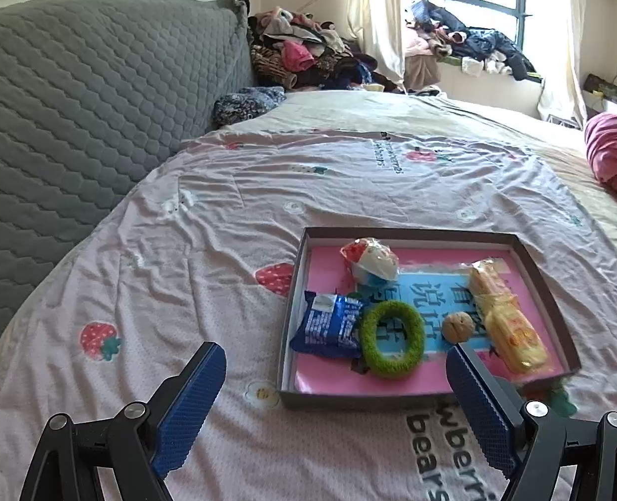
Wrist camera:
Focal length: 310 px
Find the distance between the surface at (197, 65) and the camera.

94.1 centimeters

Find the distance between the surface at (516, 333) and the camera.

23.2 centimeters

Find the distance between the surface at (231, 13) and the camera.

120.1 centimeters

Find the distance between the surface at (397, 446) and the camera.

21.5 centimeters

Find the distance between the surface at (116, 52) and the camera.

56.3 centimeters

